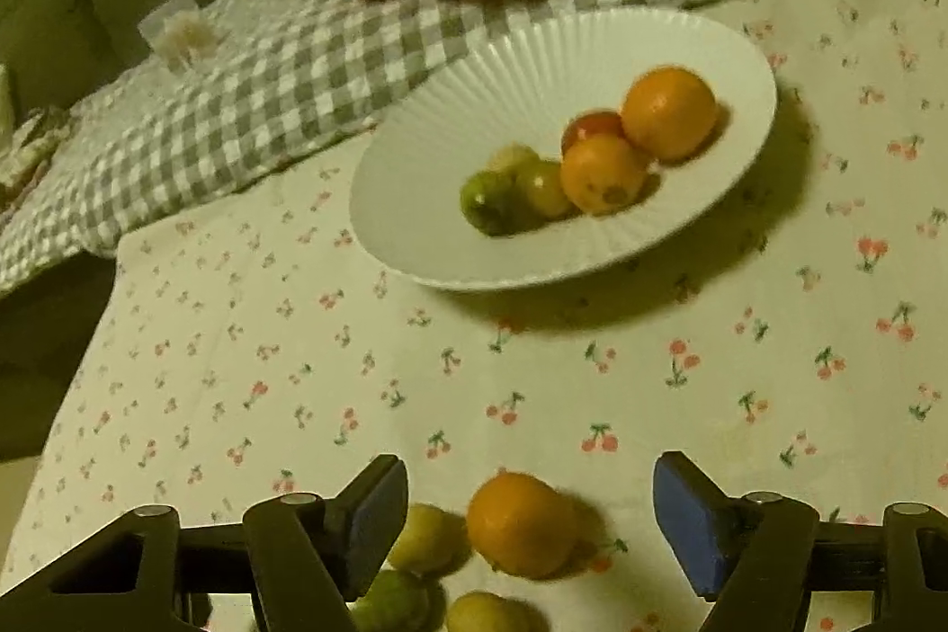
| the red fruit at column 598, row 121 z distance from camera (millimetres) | 298 |
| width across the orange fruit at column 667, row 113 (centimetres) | 4.0 |
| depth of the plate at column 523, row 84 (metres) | 0.369 |
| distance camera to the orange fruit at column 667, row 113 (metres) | 0.271 |
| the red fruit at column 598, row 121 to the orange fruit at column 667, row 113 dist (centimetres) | 3.8 |
